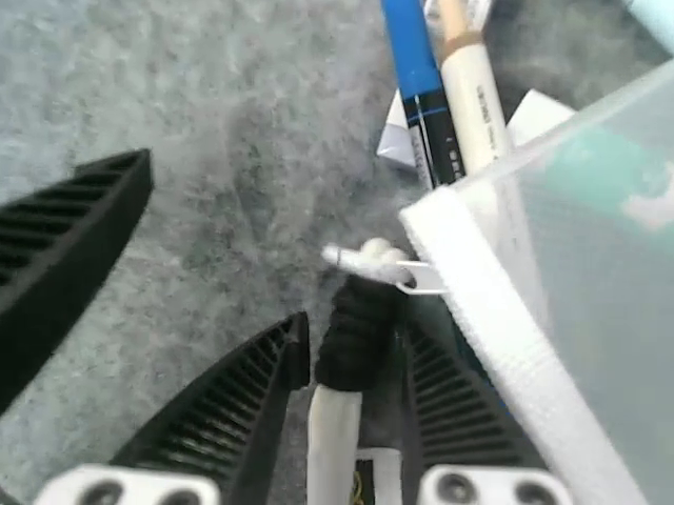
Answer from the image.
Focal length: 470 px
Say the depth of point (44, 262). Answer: Point (44, 262) sits about 9.8 cm away.
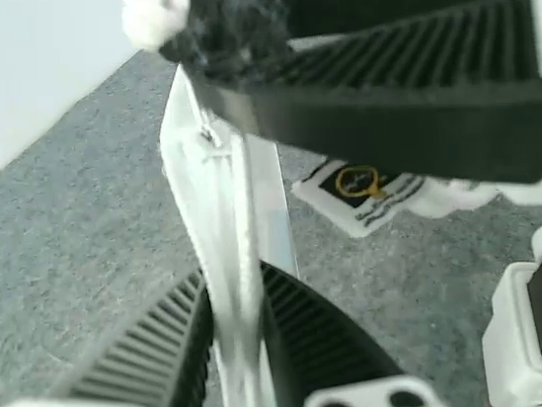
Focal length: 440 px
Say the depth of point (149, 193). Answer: Point (149, 193) sits about 37.6 cm away.
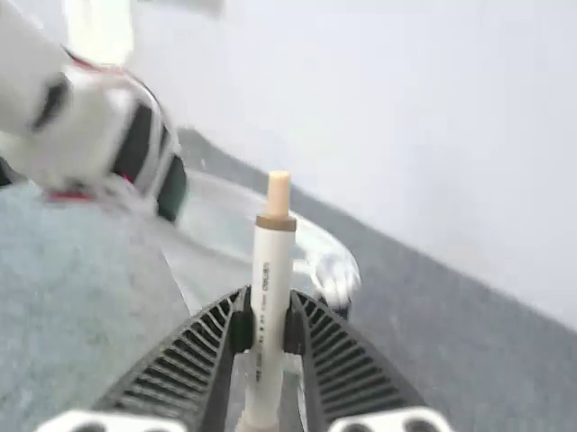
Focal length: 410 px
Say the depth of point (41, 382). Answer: Point (41, 382) sits about 34.3 cm away.
